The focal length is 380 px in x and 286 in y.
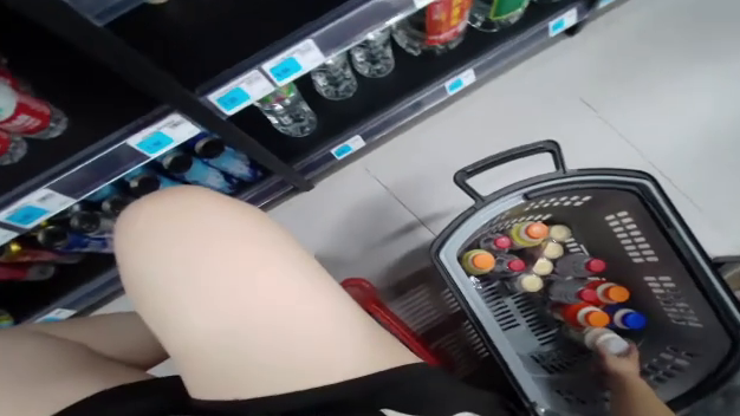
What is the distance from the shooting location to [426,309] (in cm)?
86.7

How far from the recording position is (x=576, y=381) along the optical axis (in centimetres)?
59.9

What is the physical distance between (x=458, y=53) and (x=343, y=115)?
0.311m

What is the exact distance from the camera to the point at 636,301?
0.643m

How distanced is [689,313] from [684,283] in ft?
0.270

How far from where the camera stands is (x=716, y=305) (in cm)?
48.5

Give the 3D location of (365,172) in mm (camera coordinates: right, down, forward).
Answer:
(-6, -111, 976)

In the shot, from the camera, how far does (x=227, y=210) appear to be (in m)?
0.340

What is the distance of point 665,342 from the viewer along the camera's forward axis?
592mm

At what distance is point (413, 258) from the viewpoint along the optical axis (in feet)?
2.930

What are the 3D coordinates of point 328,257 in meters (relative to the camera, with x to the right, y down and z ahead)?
(-0.101, 0.167, 0.943)

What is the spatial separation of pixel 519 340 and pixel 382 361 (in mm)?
629

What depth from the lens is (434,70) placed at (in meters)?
0.894

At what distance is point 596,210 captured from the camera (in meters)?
0.645

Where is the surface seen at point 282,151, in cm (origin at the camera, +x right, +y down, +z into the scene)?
(-18.4, -15.6, 88.7)
